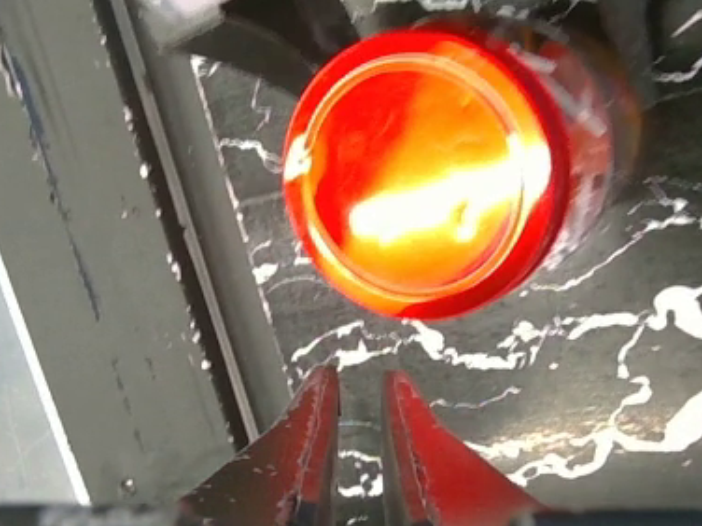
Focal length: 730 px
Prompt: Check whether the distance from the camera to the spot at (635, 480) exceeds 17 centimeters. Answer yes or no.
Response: yes

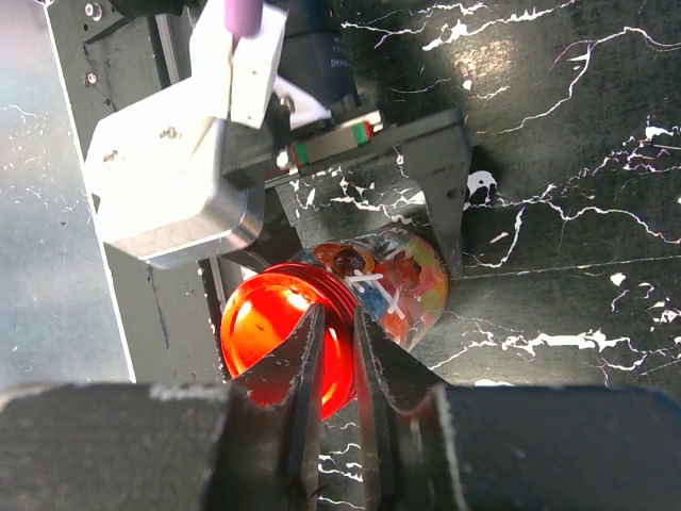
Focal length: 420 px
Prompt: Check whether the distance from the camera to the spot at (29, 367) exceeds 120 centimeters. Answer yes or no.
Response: no

